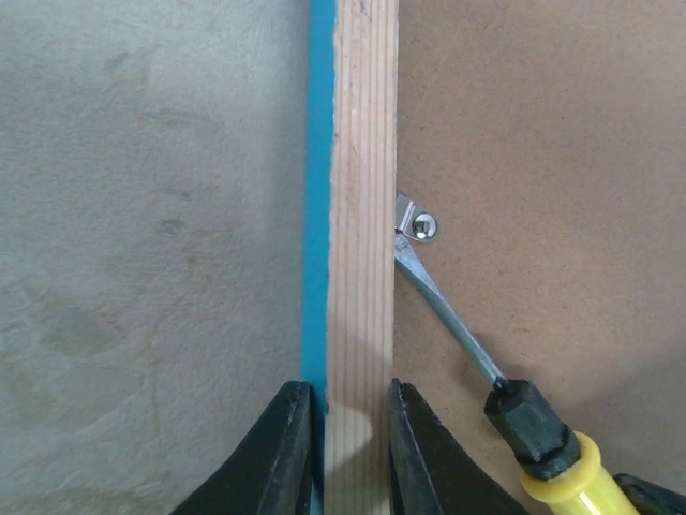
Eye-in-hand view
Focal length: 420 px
> From the camera, how far is the surface at (328, 62)?
8.8cm.
> what depth is the surface at (653, 338) at
13.0cm.
> Estimate the distance from the camera to the surface at (626, 304).
12.6cm.
> How far do you reckon the surface at (184, 130) is from the surface at (42, 358)?
5.6cm.
> how far apart the surface at (249, 28) and the surface at (626, 304)
13.1cm.
> Tell me the distance from the viewpoint to the surface at (42, 358).
8.4cm.
> Can you estimate how far the surface at (328, 62) is from the surface at (653, 338)?
12.8cm.
